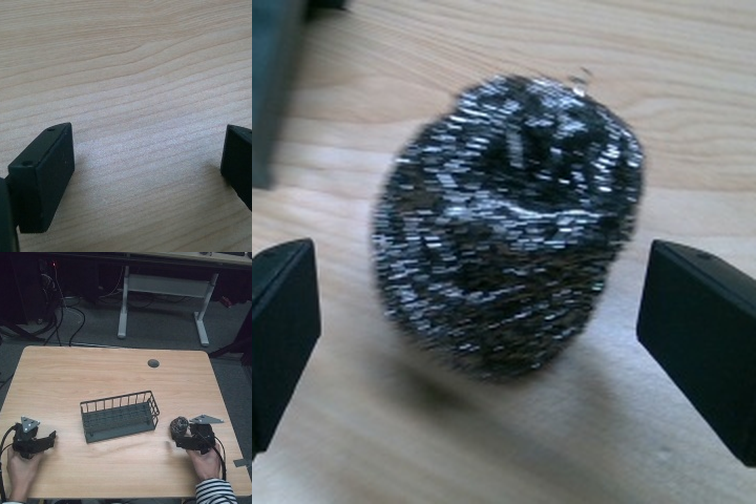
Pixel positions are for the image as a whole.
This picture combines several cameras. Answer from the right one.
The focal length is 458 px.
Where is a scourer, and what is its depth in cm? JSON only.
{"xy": [509, 225], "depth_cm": 7.8}
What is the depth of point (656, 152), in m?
0.148
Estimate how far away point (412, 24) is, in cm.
18.1
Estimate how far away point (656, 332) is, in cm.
9.1
